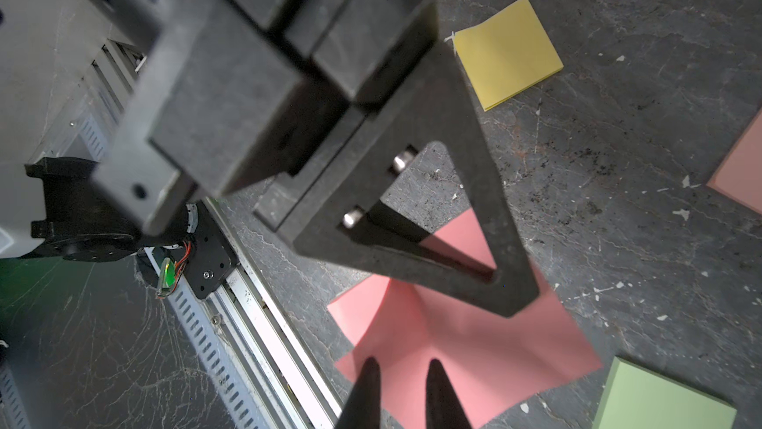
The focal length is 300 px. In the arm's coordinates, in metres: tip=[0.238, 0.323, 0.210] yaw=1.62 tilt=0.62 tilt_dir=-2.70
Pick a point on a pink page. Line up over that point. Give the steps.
Pink page: pixel (507, 359)
Going straight down, the gripper lands at: (462, 281)
Offset right in the image ≈ 0.032 m
Offset up in the image ≈ -0.002 m
Image right, in the arm's axes = (cos(yaw), sin(yaw)) = (cos(1.62), sin(1.62)) = (-0.049, 0.999)
Image up, in the arm's axes = (-sin(yaw), cos(yaw)) = (-0.999, -0.049)
Move = offset right × image right + offset up × image up = 0.032 × (-0.049, 0.999) + (-0.002) × (-0.999, -0.049) = (0.000, 0.032) m
Target = tip + move = (0.238, 0.323) + (0.000, 0.032) = (0.238, 0.355) m
Length of the move = √(0.000² + 0.032²) = 0.032 m
Lined up already (within 0.02 m)? 0.032 ≥ 0.02, so no
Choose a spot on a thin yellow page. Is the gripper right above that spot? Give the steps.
Thin yellow page: pixel (505, 49)
Going straight down, the gripper lands at: (462, 281)
Offset right in the image ≈ 0.045 m
Offset up in the image ≈ 0.208 m
Image right, in the arm's axes = (cos(yaw), sin(yaw)) = (cos(1.62), sin(1.62)) = (-0.049, 0.999)
Image up, in the arm's axes = (-sin(yaw), cos(yaw)) = (-0.999, -0.049)
Move = offset right × image right + offset up × image up = 0.045 × (-0.049, 0.999) + 0.208 × (-0.999, -0.049) = (-0.210, 0.035) m
Target = tip + move = (0.238, 0.323) + (-0.210, 0.035) = (0.028, 0.358) m
Length of the move = √((-0.210)² + 0.035²) = 0.213 m
Lined up (within 0.02 m)? 0.213 ≥ 0.02, so no
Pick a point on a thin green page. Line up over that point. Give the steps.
Thin green page: pixel (659, 425)
Going straight down, the gripper lands at: (462, 281)
Offset right in the image ≈ 0.153 m
Offset up in the image ≈ -0.096 m
Image right, in the arm's axes = (cos(yaw), sin(yaw)) = (cos(1.62), sin(1.62)) = (-0.049, 0.999)
Image up, in the arm's axes = (-sin(yaw), cos(yaw)) = (-0.999, -0.049)
Move = offset right × image right + offset up × image up = 0.153 × (-0.049, 0.999) + (-0.096) × (-0.999, -0.049) = (0.088, 0.158) m
Target = tip + move = (0.238, 0.323) + (0.088, 0.158) = (0.326, 0.481) m
Length of the move = √(0.088² + 0.158²) = 0.181 m
Lined up already (within 0.02 m)? 0.181 ≥ 0.02, so no
